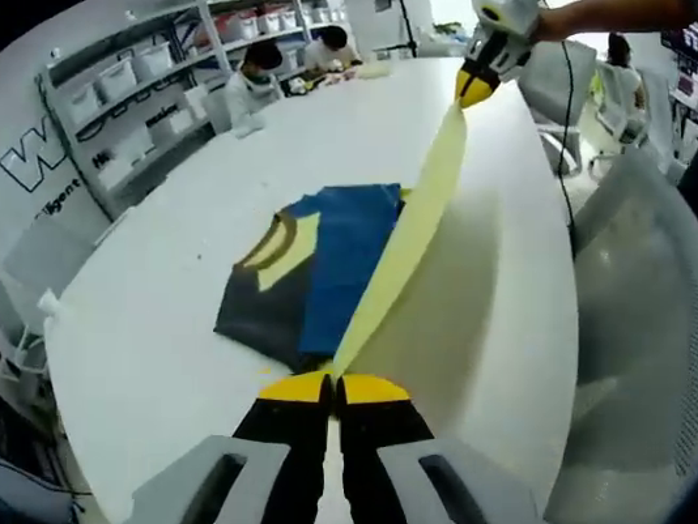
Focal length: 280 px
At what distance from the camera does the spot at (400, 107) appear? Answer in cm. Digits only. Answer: 76.2
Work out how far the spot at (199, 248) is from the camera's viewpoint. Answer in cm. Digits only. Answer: 48.1
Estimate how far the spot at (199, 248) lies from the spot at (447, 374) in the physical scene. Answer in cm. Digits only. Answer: 47.1
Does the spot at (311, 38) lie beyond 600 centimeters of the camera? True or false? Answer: False.
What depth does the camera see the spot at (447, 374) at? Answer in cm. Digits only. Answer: 24.7
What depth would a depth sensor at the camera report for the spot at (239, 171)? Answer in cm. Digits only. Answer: 68.3
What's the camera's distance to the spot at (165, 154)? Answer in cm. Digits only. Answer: 203.7
